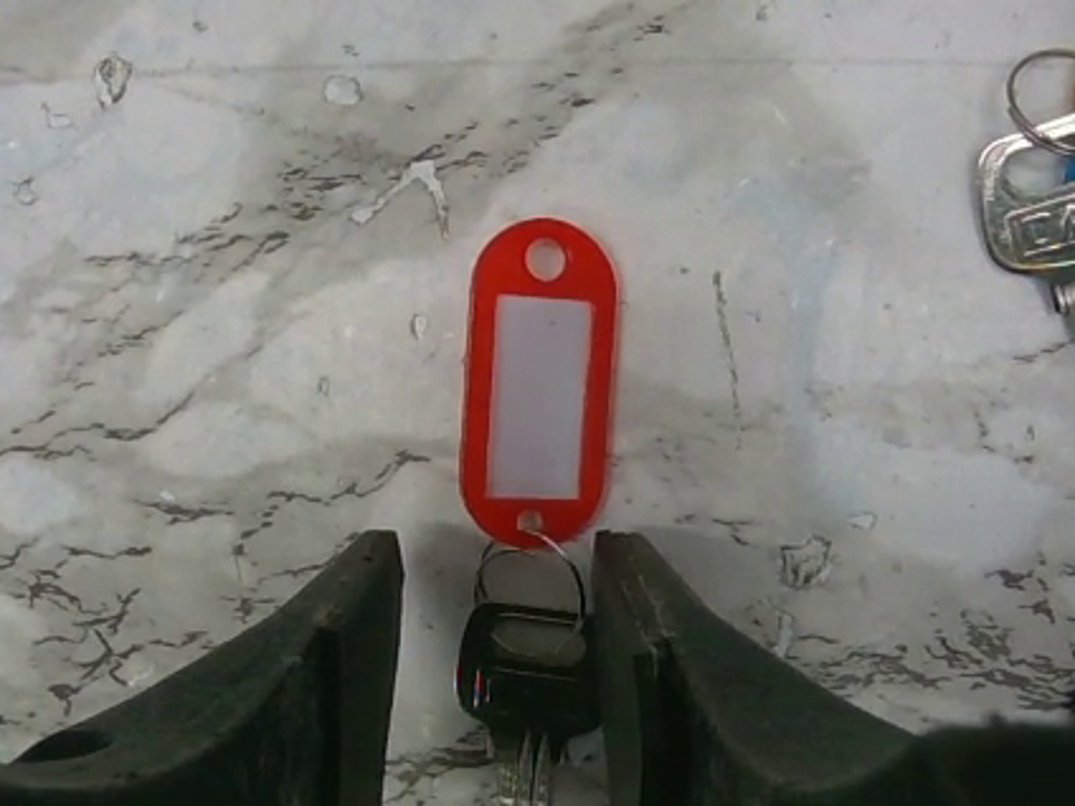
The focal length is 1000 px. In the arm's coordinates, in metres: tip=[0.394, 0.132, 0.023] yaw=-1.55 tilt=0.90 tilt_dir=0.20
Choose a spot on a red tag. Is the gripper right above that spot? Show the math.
Red tag: at (538, 378)
Going straight down, the gripper lands at: (504, 546)
Offset right in the picture ≈ 0.006 m
Offset up in the picture ≈ 0.026 m
Picture right, in the arm's axes = (cos(yaw), sin(yaw)) = (cos(-1.55), sin(-1.55)) = (0.021, -1.000)
Picture up, in the arm's axes = (-sin(yaw), cos(yaw)) = (1.000, 0.021)
Move = offset right · picture right + offset up · picture up = 0.006 · (0.021, -1.000) + 0.026 · (1.000, 0.021) = (0.026, -0.005) m
New position = tip + move = (0.394, 0.132) + (0.026, -0.005) = (0.420, 0.127) m
Distance to move = √(0.026² + (-0.005)²) = 0.026 m
Lined up (within 0.02 m)? 0.026 ≥ 0.02, so no
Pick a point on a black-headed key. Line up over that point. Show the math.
Black-headed key: at (523, 690)
Going straight down, the gripper lands at: (504, 546)
Offset right in the picture ≈ 0.003 m
Offset up in the picture ≈ -0.022 m
Picture right, in the arm's axes = (cos(yaw), sin(yaw)) = (cos(-1.55), sin(-1.55)) = (0.021, -1.000)
Picture up, in the arm's axes = (-sin(yaw), cos(yaw)) = (1.000, 0.021)
Move = offset right · picture right + offset up · picture up = 0.003 · (0.021, -1.000) + (-0.022) · (1.000, 0.021) = (-0.022, -0.003) m
New position = tip + move = (0.394, 0.132) + (-0.022, -0.003) = (0.372, 0.129) m
Distance to move = √((-0.022)² + (-0.003)²) = 0.022 m
Lined up before moving (within 0.02 m)? 0.022 ≥ 0.02, so no
